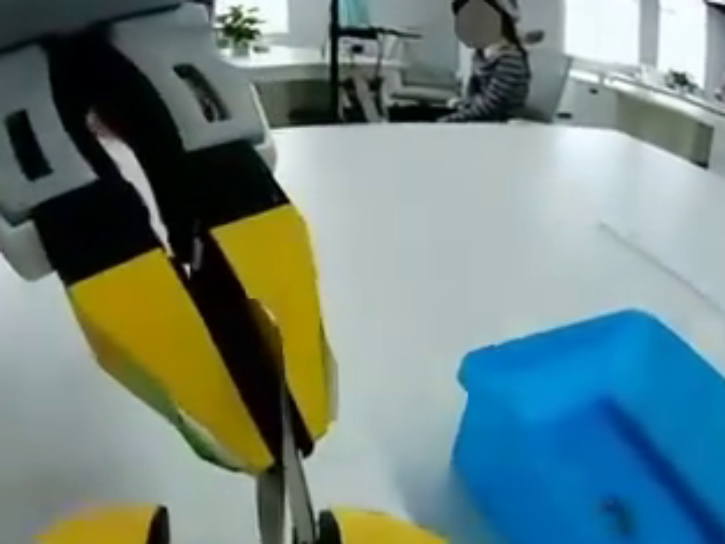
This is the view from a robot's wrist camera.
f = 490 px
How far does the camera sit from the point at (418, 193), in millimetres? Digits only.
498
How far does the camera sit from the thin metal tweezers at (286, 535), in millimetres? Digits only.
97
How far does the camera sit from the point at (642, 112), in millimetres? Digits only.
2645
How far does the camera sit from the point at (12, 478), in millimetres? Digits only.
157
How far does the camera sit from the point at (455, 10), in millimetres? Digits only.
1938
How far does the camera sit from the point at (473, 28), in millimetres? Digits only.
1949
